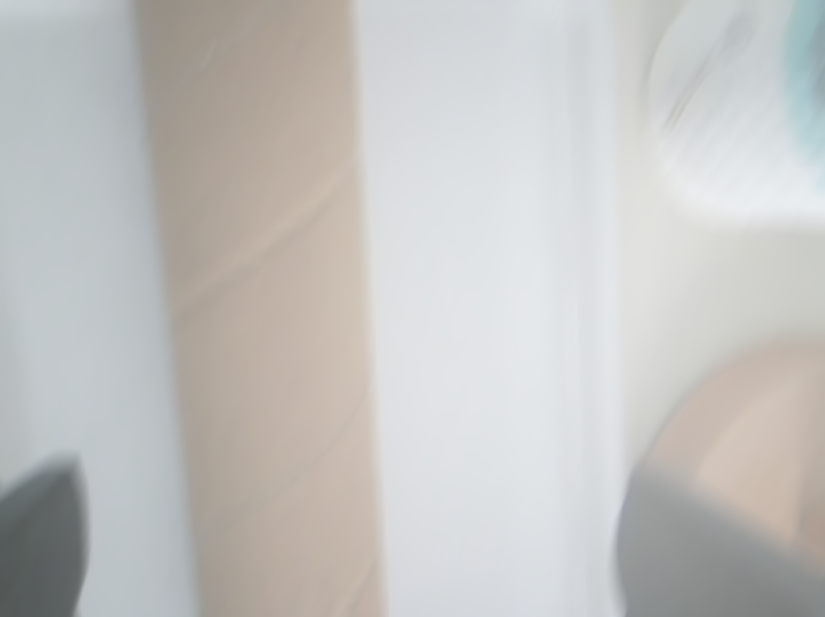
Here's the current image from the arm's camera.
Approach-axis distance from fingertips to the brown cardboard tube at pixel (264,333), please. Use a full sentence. The along-axis distance from the fingertips to the brown cardboard tube at pixel (264,333) works out to 0.052m.
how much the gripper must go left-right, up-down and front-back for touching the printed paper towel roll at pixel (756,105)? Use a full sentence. Your fingertips get to the printed paper towel roll at pixel (756,105) if you move the hand 0.104m to the right, 0.054m up and 0.102m forward.
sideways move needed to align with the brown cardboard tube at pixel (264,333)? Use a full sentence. The arm's lateral step to align the jaws with the brown cardboard tube at pixel (264,333) is 0.020m to the left.
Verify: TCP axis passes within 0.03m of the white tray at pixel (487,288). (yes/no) no
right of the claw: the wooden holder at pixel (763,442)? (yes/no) yes
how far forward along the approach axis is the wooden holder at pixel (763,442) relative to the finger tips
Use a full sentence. Counting only the direction the gripper points, the wooden holder at pixel (763,442) is ahead of the jaw tips by 0.119m.
